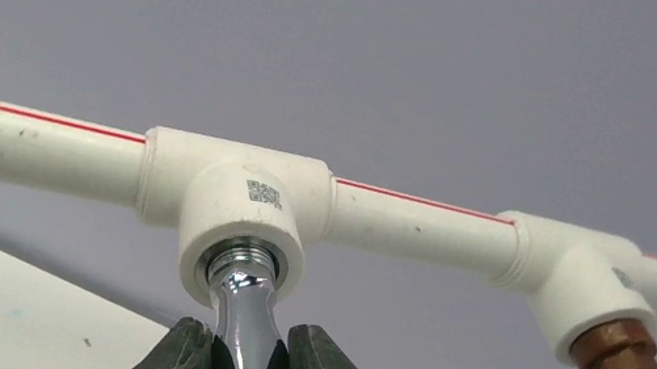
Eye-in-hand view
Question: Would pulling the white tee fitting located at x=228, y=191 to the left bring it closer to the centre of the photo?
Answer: no

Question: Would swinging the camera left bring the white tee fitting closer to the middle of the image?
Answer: yes

